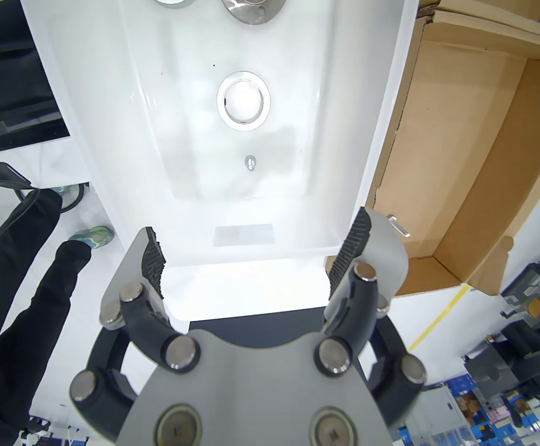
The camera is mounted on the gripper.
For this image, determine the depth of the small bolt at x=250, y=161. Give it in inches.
8.9
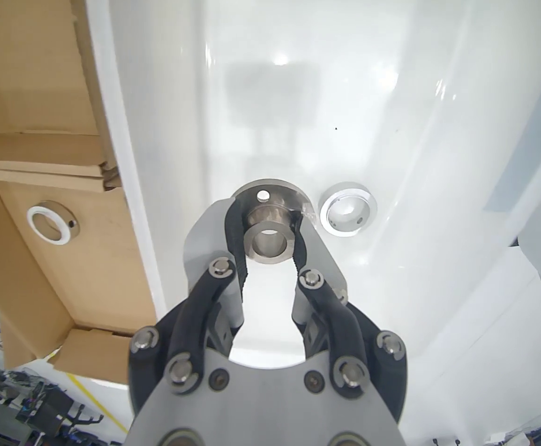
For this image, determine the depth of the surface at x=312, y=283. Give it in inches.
3.5
